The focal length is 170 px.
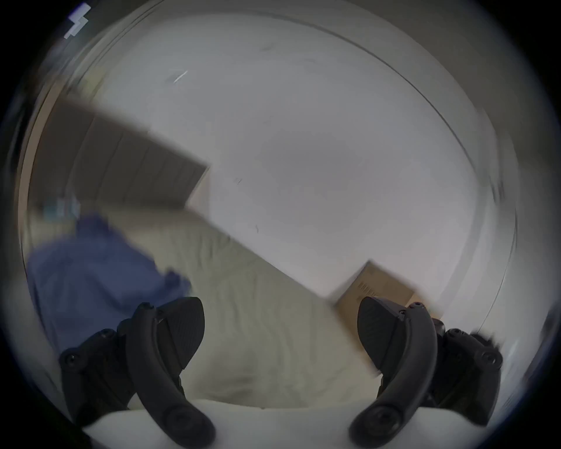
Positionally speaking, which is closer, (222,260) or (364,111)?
(222,260)

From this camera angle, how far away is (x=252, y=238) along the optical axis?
1240 mm

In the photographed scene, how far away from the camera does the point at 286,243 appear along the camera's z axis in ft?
4.113

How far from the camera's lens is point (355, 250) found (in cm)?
127.4

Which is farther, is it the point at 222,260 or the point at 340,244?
the point at 340,244

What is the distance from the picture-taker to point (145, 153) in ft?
1.666

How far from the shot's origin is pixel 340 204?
123.4 cm

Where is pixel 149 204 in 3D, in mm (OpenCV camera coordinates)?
(-702, -110, 704)

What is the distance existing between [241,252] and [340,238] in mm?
759

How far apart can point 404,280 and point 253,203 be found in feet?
5.294

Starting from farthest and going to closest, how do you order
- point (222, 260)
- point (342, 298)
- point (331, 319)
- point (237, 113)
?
point (342, 298), point (237, 113), point (331, 319), point (222, 260)

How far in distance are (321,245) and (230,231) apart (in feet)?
2.311

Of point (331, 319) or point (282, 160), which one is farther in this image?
point (282, 160)

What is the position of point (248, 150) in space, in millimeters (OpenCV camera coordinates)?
(-246, -571, 1176)

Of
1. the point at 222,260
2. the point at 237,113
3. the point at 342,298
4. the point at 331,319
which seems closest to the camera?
the point at 222,260

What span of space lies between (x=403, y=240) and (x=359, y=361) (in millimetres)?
1107

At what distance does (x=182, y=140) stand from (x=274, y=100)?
0.848 meters

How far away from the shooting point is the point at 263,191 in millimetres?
1212

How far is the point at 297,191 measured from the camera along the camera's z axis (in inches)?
47.97

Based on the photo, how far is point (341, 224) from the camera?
4.100ft

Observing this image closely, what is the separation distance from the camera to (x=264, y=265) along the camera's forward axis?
1.138 m

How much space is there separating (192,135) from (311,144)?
0.995 meters

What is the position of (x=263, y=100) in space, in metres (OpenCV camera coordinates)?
(-0.145, -1.042, 1.135)
